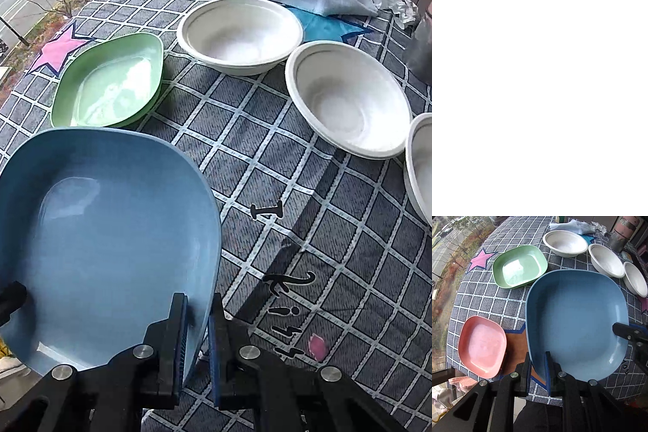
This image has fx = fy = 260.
I want to know how far the checked cloth at x=321, y=240 is from the camera. Reply in plain English.
I'd say 216 mm.

How far apart, point to point, are point x=295, y=344 and point x=289, y=203? Reply in plain English.
I get 124 mm.

How far away from the viewer does point x=60, y=250 sit? Reply in plain English.
Approximately 136 mm.

Please tell me the depth of point x=289, y=203 as seen from the camera. Reply in plain English.
That's 224 mm.

Tell me how far into the scene point x=411, y=188 sits, measured from the camera. Reply in plain English.
Depth: 179 mm.

Nearer to camera: point x=218, y=133, or point x=327, y=135? Reply in plain English.
Point x=327, y=135 is nearer the lens.

How far does point x=292, y=256 lie from the point of view of this shot? Reply in plain English.
Point x=292, y=256 sits about 215 mm away.

